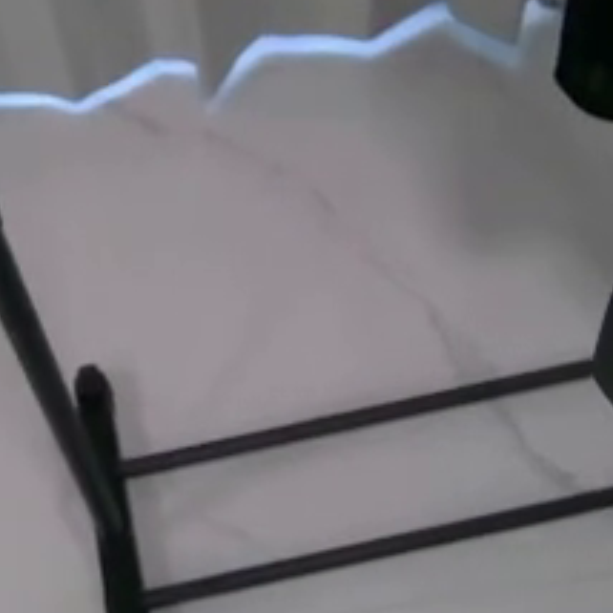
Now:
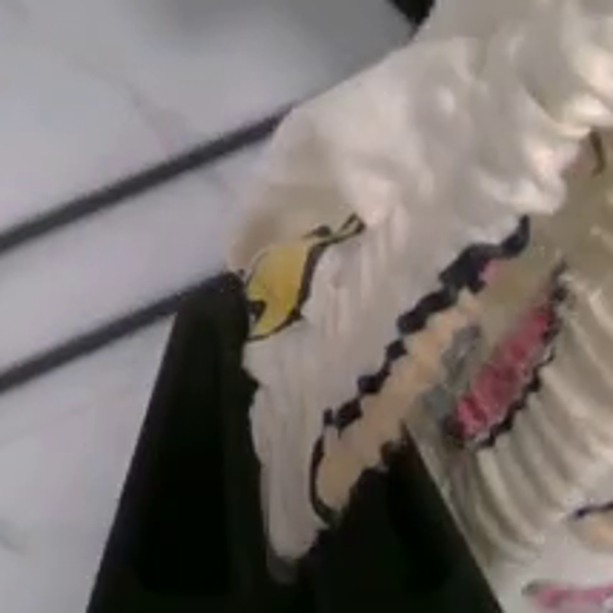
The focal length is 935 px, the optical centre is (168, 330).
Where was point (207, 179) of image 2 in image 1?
[498, 414]
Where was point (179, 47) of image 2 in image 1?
[480, 277]
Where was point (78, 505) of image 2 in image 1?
out of view
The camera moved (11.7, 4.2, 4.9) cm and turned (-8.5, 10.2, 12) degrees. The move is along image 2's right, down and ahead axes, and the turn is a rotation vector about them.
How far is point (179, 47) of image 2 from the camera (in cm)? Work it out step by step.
Same point in image 1: (480, 277)
Lens distortion: small
Without the rotation = (480, 277) rotated by (8.5, -10.2, -12) degrees = (278, 95)
Parallax in x = 278 − 179 = 99 px
Pixels from centre = 278 − 168 = 110 px
Depth = (focal length × move right − pixels from centre × move ahead) ÷ parallax = (935 × 11.7 − 110 × 4.9) ÷ 99 = (10939.5 − 539) ÷ 99 = 10400.5 ÷ 99 = 105.1 cm
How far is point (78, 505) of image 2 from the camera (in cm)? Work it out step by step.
Same point in image 1: out of view, so can't triangulate
Estimated depth ≈ 81.0 cm
